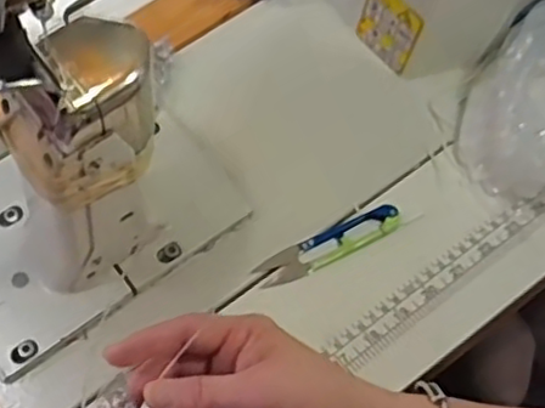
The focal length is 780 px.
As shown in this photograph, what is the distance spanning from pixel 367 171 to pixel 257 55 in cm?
12.4

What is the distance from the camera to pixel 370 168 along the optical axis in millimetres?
570

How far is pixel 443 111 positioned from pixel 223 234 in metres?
0.186

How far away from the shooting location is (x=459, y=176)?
56.6 centimetres

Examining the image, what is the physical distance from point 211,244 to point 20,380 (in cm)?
15.3

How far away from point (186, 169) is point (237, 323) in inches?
6.69

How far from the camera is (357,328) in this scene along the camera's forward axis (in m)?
0.498

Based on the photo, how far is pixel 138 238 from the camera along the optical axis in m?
0.487

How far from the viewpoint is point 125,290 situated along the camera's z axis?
49.2 cm

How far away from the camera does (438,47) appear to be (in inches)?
22.78

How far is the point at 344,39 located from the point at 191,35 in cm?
11.8

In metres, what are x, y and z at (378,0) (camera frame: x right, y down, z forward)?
(0.071, -0.139, 0.578)

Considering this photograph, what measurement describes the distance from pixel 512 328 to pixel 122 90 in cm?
47.8

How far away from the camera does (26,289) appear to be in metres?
0.480

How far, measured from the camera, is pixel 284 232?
0.536 meters

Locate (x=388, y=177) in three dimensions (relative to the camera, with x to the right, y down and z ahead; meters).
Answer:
(0.079, -0.016, 0.568)

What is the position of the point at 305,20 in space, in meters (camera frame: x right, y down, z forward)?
(0.022, -0.137, 0.617)

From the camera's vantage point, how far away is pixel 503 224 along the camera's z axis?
1.783ft
